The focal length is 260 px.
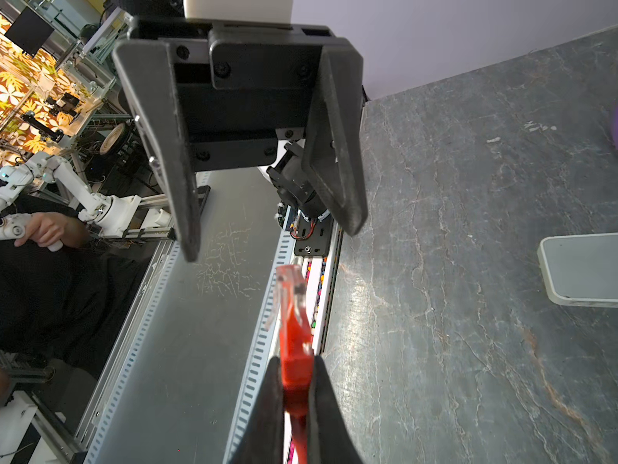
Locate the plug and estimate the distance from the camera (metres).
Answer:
(292,313), 0.078 metres

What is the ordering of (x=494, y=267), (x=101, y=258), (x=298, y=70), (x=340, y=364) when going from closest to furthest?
1. (x=298, y=70)
2. (x=494, y=267)
3. (x=340, y=364)
4. (x=101, y=258)

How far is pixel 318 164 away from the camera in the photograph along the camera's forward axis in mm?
148

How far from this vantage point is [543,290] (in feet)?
1.074

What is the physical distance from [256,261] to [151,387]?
1.110 ft

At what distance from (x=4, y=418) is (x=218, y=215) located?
780 mm

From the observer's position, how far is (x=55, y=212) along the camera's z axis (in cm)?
81.5

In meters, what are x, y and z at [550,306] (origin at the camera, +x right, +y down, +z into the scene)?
(0.273, 0.079, 0.319)

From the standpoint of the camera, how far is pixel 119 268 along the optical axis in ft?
2.994

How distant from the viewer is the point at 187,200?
0.289 ft

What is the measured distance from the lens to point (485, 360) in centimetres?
32.3

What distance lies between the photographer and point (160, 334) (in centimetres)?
59.9

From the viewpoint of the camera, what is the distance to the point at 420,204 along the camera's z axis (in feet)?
1.442

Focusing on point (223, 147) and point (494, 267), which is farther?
point (494, 267)

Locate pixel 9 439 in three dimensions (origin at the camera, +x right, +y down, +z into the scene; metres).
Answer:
(-0.806, 0.521, 0.665)

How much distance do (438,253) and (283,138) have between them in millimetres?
321

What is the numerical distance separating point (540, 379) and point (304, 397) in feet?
1.134

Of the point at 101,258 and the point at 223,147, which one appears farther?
the point at 101,258
